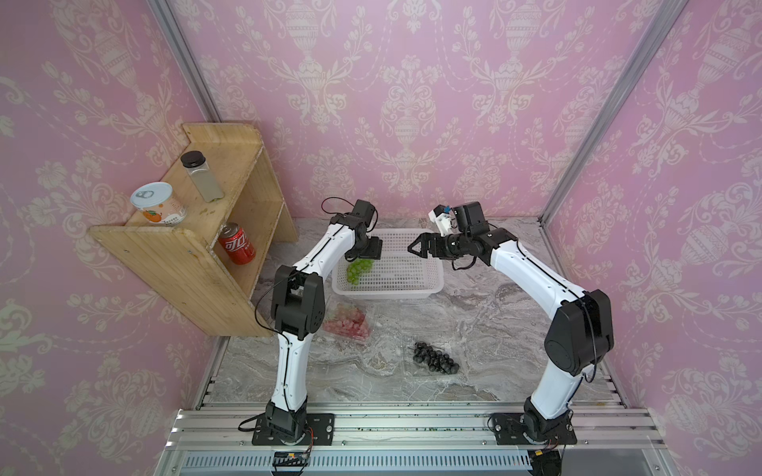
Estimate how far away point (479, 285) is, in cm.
103.0
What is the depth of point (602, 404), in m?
0.81
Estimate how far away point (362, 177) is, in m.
1.10
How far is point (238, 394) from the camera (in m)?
0.82
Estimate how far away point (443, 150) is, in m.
1.01
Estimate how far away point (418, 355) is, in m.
0.85
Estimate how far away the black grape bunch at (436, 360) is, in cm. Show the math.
Edge pixels: (415, 349), (457, 372)
True span: about 12.7 cm
Span in pixels = sqrt((457 - 415)^2 + (372 - 349)^2) = 48 px
Focal length: about 290 px
Distance = focal length * true span / span in pixels = 290 * 12.7 / 48 = 76.7 cm
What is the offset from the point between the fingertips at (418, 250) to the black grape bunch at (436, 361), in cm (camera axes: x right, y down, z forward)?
4.9, 31.3, -3.0
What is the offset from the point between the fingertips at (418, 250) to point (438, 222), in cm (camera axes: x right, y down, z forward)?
4.8, -7.7, -6.0
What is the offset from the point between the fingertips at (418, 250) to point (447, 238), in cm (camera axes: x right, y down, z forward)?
6.6, -3.2, -9.7
